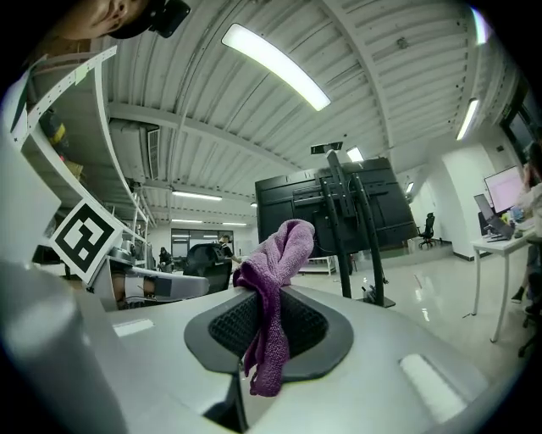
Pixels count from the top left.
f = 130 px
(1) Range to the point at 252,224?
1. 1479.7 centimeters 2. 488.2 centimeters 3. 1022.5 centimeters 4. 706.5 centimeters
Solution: 2. 488.2 centimeters
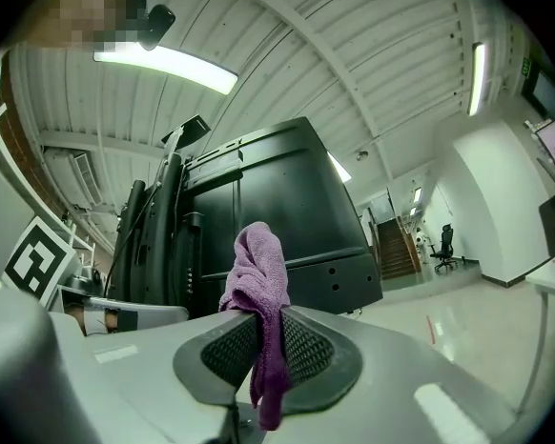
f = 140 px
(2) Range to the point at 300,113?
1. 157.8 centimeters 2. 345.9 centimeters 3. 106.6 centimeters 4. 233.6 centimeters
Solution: 1. 157.8 centimeters
